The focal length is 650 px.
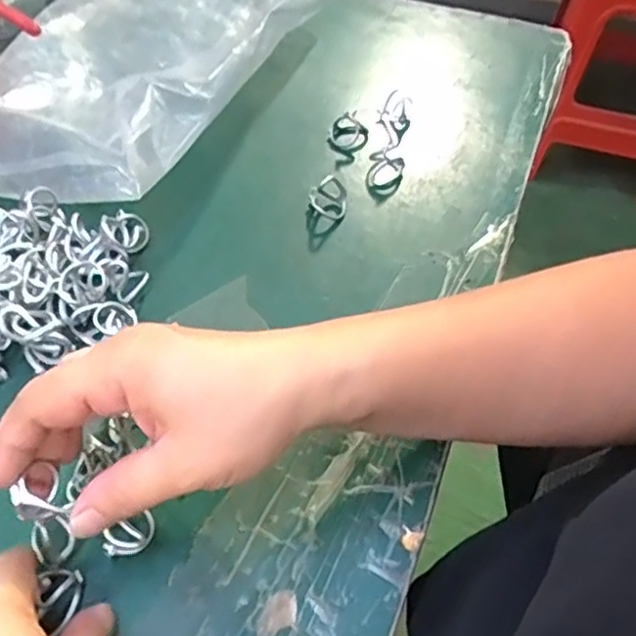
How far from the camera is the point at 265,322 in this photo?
379 millimetres

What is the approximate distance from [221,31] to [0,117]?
182 mm

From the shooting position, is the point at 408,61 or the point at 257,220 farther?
the point at 408,61

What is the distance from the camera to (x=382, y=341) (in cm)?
26.2

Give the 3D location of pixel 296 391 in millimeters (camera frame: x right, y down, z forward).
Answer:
(-8, 27, 241)

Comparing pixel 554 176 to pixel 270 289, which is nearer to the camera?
pixel 270 289

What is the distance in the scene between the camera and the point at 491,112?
492 mm

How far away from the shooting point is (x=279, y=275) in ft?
1.308

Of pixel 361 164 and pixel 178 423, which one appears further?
pixel 361 164

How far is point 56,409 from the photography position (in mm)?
235

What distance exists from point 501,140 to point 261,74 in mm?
191

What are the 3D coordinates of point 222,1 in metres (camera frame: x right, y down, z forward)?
(-0.076, -0.251, 0.519)

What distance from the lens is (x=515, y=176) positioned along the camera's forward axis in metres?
0.447

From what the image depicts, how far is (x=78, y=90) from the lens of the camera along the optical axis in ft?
1.611

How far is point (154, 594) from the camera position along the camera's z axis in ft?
0.945

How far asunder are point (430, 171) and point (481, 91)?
3.74 inches

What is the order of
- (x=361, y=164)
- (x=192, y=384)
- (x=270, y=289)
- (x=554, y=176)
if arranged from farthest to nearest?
(x=554, y=176), (x=361, y=164), (x=270, y=289), (x=192, y=384)

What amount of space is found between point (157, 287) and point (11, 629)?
0.216 m

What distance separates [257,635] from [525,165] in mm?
338

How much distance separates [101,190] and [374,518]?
9.95 inches

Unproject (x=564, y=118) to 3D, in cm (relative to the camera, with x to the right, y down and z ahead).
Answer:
(53.9, -43.6, 143.4)

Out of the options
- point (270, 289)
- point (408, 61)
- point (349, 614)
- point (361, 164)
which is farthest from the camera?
point (408, 61)

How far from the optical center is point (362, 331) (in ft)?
0.873
